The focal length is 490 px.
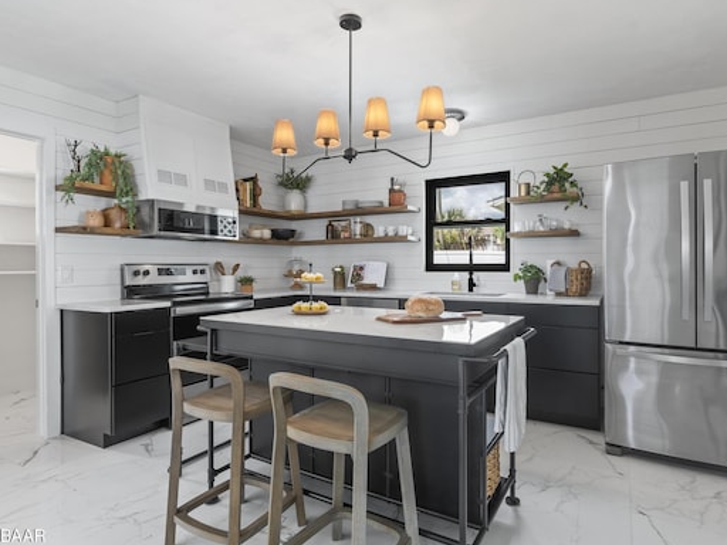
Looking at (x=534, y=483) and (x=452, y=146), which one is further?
(x=452, y=146)

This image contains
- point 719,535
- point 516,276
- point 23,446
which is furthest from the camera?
point 516,276

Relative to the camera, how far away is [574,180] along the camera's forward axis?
4171mm

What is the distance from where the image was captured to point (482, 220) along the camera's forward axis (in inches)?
186

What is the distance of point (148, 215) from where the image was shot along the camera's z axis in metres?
3.90

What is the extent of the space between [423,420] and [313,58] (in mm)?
2352

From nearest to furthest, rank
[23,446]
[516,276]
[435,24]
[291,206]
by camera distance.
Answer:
[435,24], [23,446], [516,276], [291,206]

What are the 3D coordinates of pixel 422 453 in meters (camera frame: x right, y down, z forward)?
(0.28, 0.85, 2.33)

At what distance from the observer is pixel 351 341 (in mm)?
2076

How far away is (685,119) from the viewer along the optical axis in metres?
3.75

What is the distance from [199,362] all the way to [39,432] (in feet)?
8.22

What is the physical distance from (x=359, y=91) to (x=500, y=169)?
5.25 feet

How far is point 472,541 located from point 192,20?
3.00m

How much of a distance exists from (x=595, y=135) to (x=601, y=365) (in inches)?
76.2

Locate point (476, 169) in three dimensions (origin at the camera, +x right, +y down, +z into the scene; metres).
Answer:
(1.09, -0.99, 4.69)

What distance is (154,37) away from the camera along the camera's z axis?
9.68 ft

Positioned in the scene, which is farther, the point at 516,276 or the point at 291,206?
the point at 291,206

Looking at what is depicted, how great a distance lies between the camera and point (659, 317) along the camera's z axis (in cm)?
302

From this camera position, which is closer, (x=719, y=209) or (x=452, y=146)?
(x=719, y=209)

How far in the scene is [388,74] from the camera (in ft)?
11.3

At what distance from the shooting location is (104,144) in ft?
13.2

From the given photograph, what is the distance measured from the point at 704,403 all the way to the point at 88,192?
450cm

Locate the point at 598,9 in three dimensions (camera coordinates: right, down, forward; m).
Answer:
(1.25, -1.40, 2.53)
